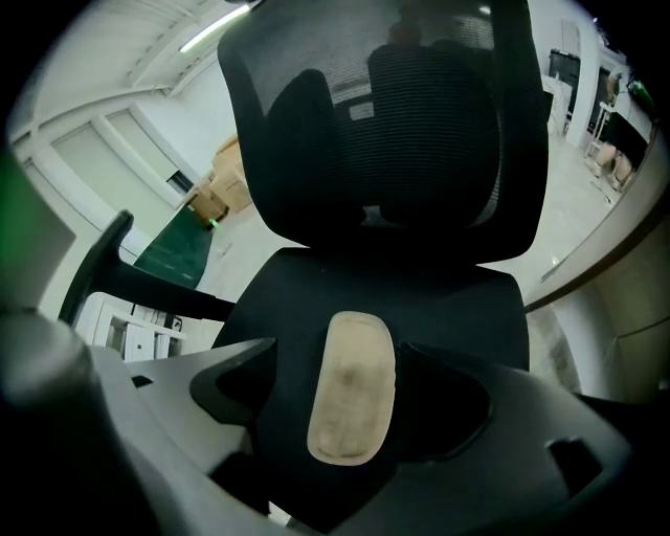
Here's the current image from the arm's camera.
The distance from the camera to point (266, 317) is 25.0 centimeters.
The 3D distance between point (225, 247) and point (266, 317) comes to 154.8 centimeters.
Looking at point (225, 247) and point (209, 235), the one further back is point (209, 235).
Of point (221, 286) and point (277, 262), the one with the larger depth is point (221, 286).
From the viewpoint of this photo, point (253, 271) is 106.6 centimeters away.
